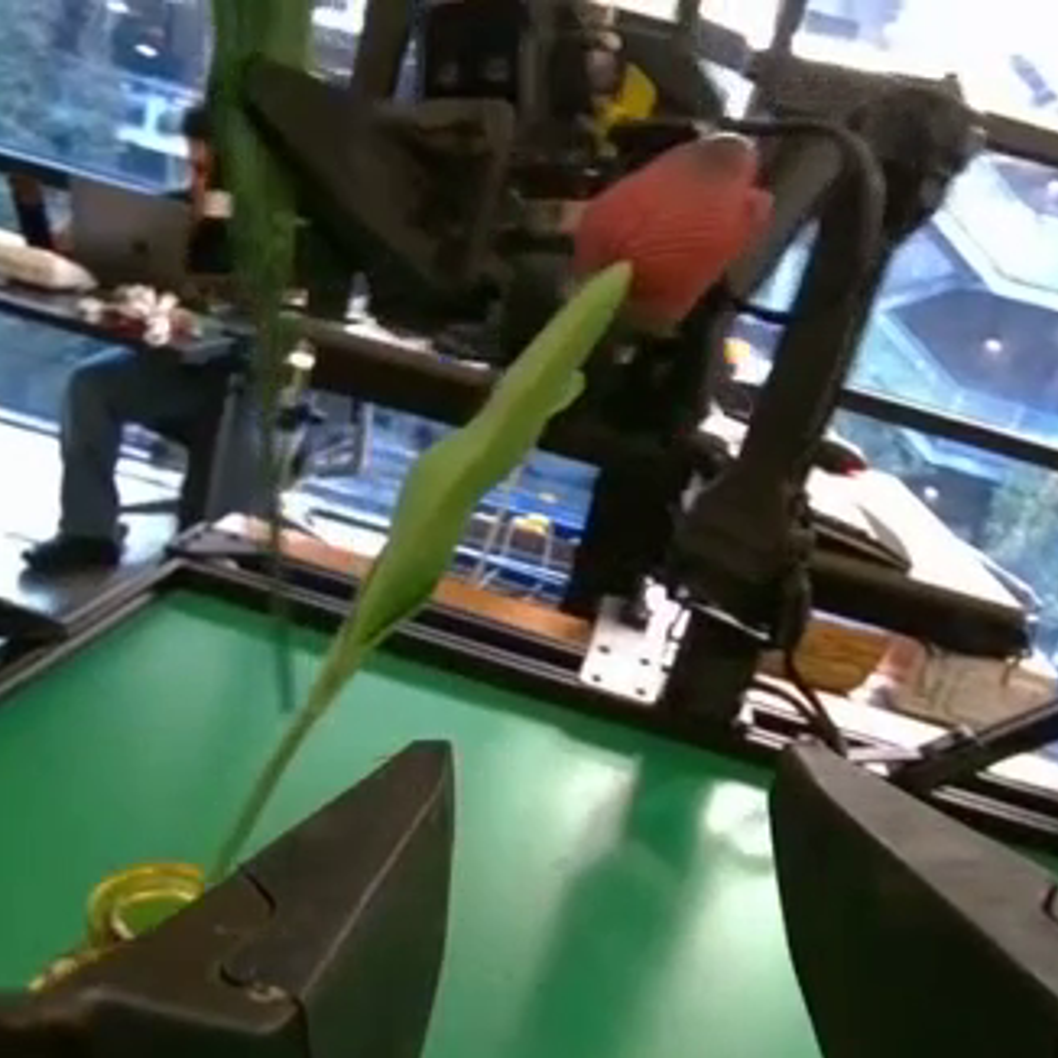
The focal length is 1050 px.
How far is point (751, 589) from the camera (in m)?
0.659
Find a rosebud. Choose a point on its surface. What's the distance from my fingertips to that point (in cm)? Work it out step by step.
Where the fingertips would meet: at (622, 778), depth ≈ 11.0 cm
Rosebud: at (670, 215), depth ≈ 28.8 cm
Ahead = object depth − fingertip depth = 28.8 − 11.0 = 17.8 cm
Right of the fingertips ≈ 3.0 cm
Down from the fingertips ≈ -12.3 cm
Straight-line distance = √(ahead² + right² + down²) = √(17.8² + 3.0² + (-12.3)²) = 21.8 cm
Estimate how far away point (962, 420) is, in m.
3.424
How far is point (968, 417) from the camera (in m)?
3.421
